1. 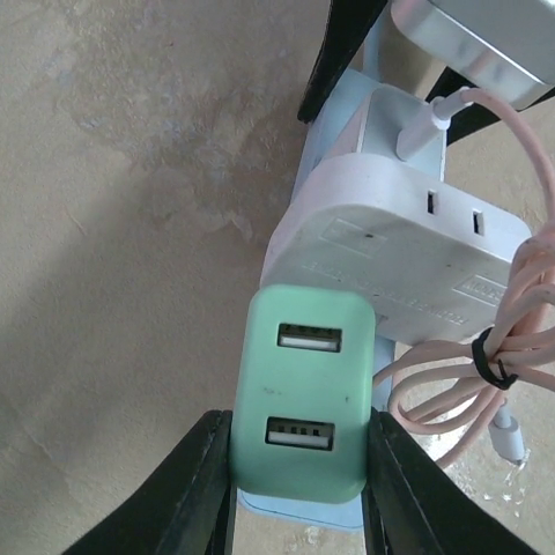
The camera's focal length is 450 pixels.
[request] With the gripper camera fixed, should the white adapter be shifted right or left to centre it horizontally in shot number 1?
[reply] left
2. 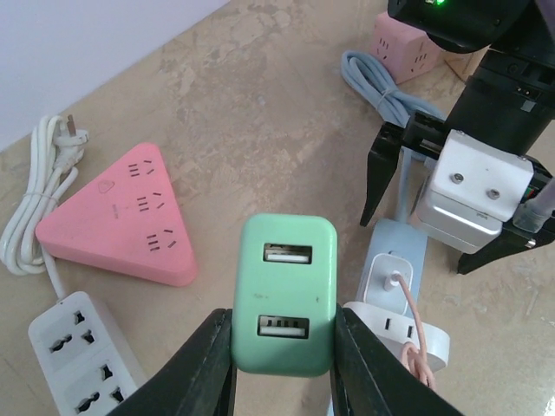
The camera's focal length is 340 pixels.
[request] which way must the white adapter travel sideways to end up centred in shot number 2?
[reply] right
